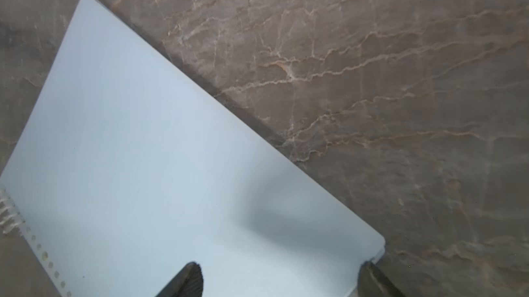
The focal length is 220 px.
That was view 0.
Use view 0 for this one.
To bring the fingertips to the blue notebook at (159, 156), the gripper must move 7.9 cm to the left, 1.9 cm up and 6.2 cm forward.
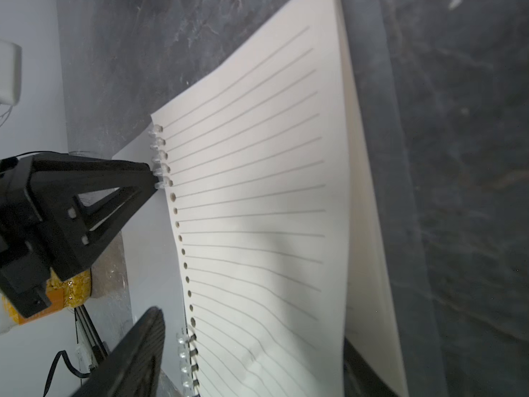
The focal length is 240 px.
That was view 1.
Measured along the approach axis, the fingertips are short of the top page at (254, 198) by 4.3 cm.
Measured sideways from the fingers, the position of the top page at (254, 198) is 0.9 cm to the right.
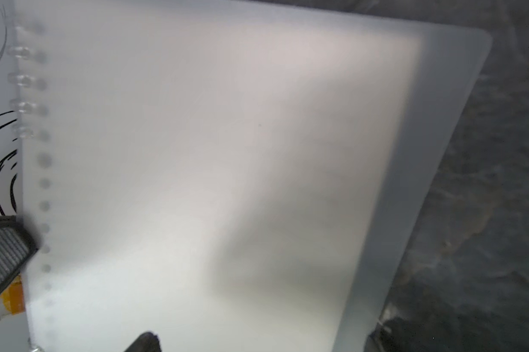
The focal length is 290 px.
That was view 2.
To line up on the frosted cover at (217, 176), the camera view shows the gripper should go up.
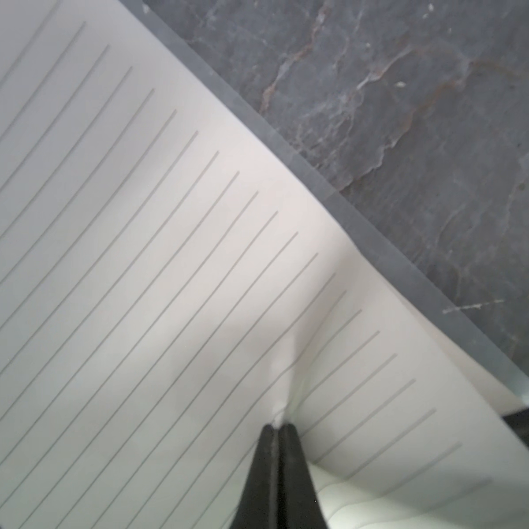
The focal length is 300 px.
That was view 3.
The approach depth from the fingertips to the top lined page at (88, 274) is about 1.6 cm.
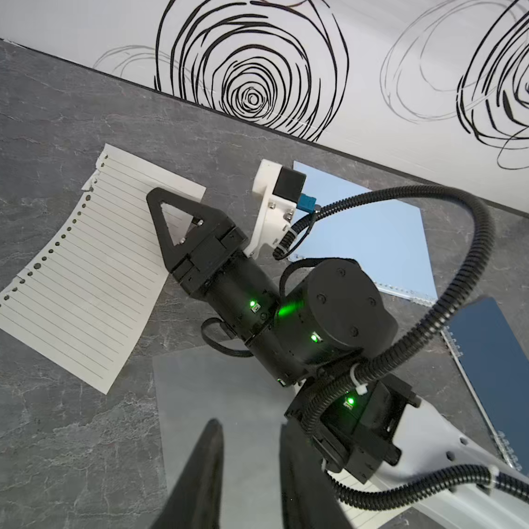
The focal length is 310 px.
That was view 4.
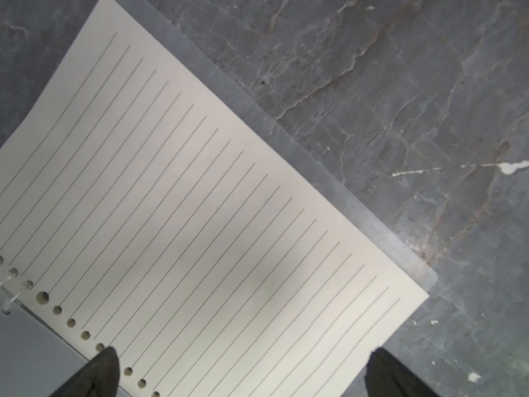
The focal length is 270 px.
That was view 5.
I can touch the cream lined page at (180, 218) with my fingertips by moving 3.4 cm to the left, 1.8 cm up and 6.1 cm forward.
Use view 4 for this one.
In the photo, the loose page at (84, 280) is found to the left of the gripper.
